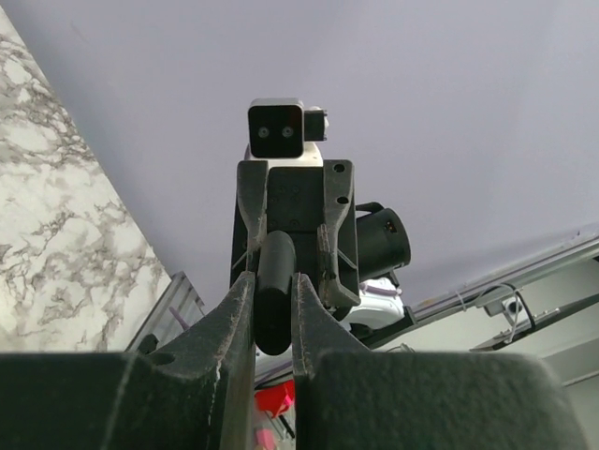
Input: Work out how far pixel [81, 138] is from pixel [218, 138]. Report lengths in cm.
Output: 24.2 centimeters
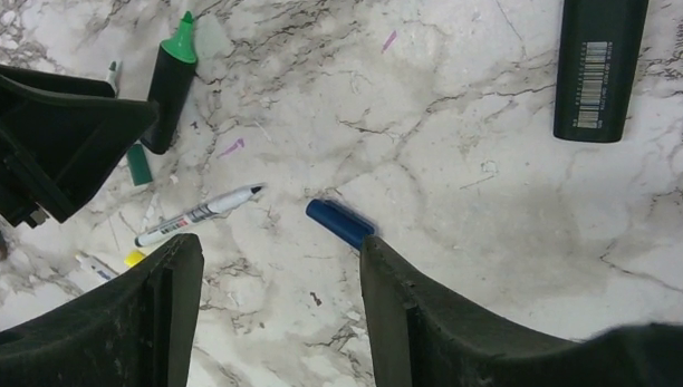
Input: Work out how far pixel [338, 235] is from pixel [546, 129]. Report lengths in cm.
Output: 11.5 centimeters
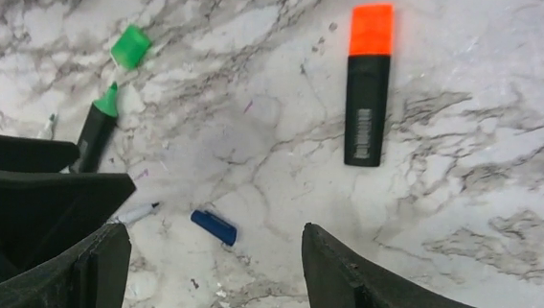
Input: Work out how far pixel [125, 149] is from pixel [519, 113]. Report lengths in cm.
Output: 30.0 centimeters
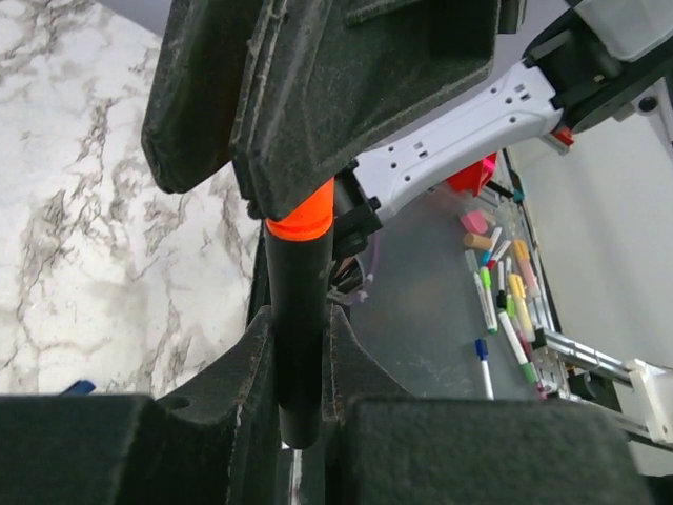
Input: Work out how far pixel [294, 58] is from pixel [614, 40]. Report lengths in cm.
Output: 39.0 centimeters
